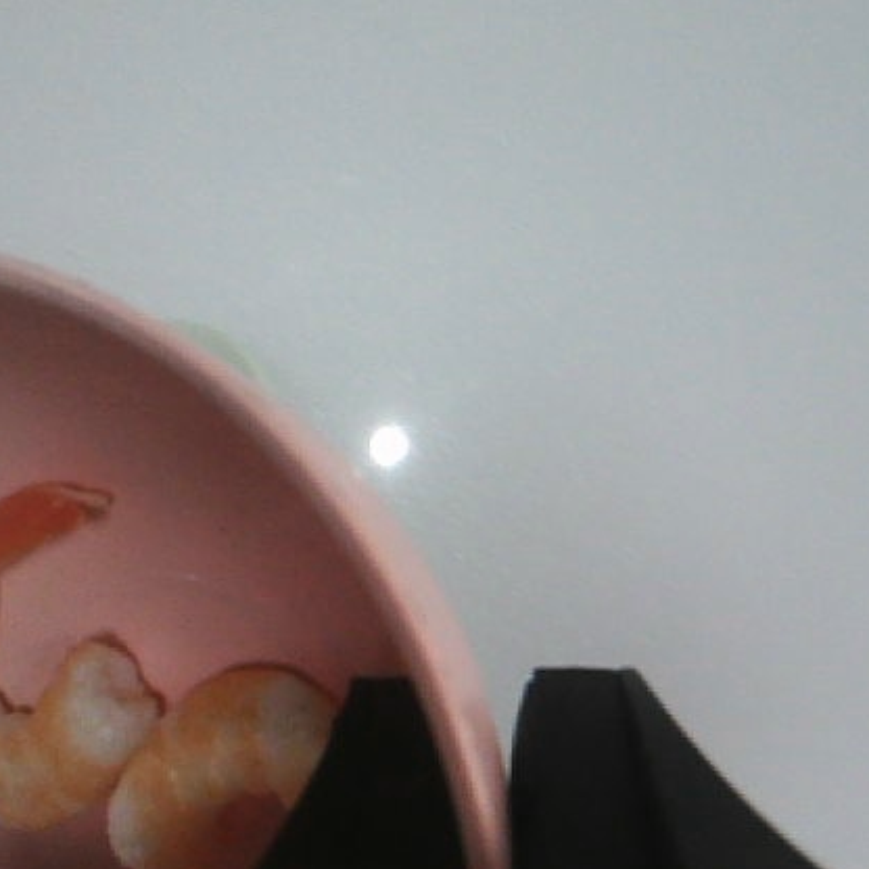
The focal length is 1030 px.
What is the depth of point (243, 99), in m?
0.43
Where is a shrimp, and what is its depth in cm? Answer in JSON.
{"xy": [249, 732], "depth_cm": 14.1}
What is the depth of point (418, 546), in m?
0.34
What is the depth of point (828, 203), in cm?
35.6
